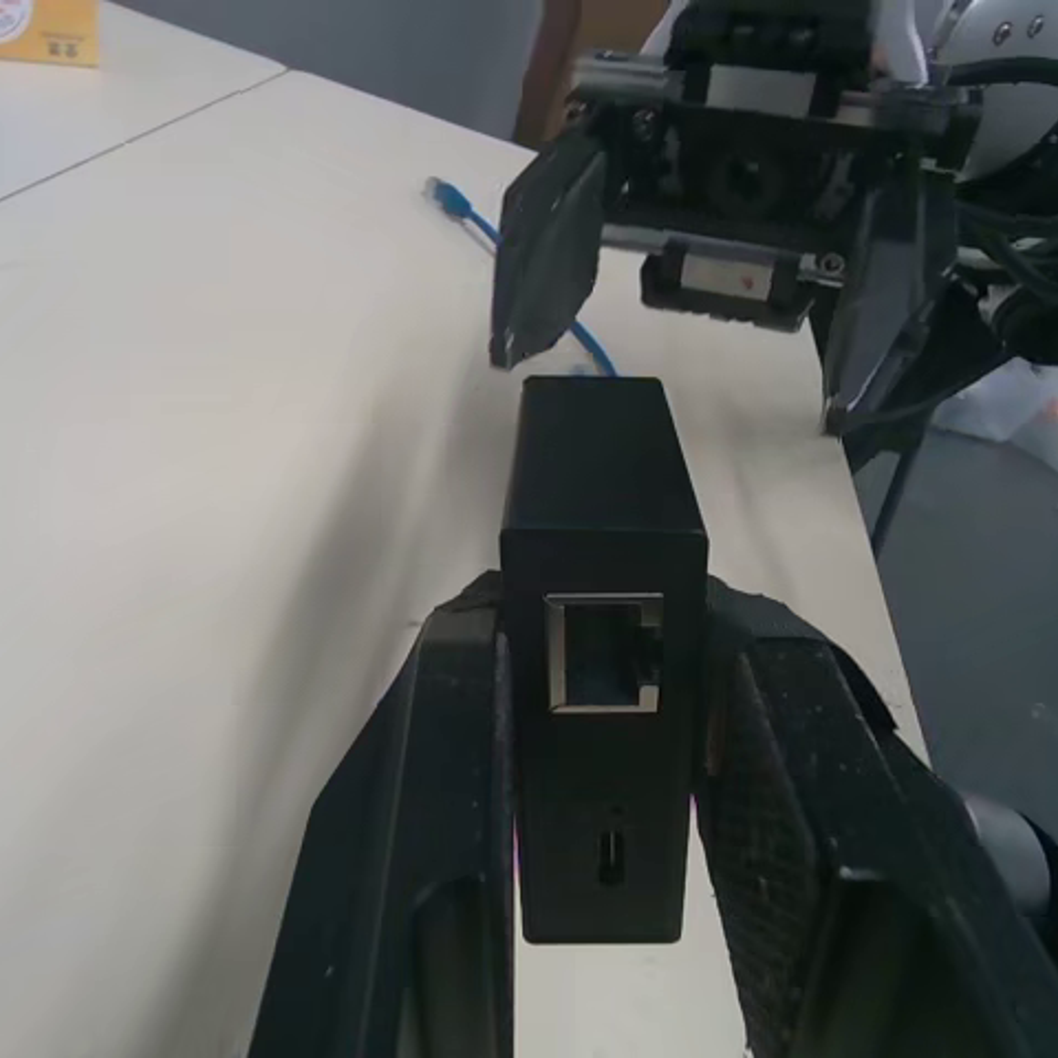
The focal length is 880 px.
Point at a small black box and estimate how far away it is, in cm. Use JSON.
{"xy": [602, 527], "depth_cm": 7.7}
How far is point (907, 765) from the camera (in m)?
0.06
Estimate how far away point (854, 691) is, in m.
0.07
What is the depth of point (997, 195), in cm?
26.4
